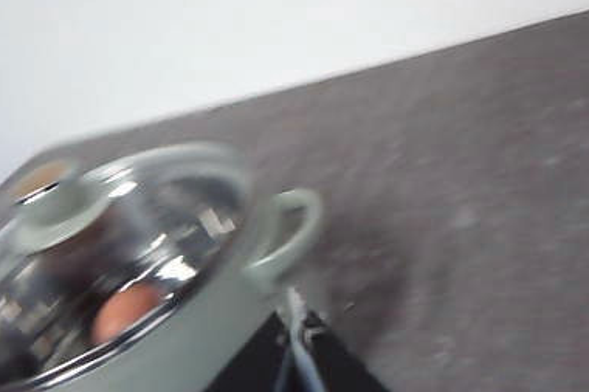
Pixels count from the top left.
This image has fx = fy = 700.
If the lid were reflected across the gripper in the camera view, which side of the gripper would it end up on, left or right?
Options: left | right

right

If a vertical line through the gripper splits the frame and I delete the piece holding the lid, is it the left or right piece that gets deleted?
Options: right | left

left

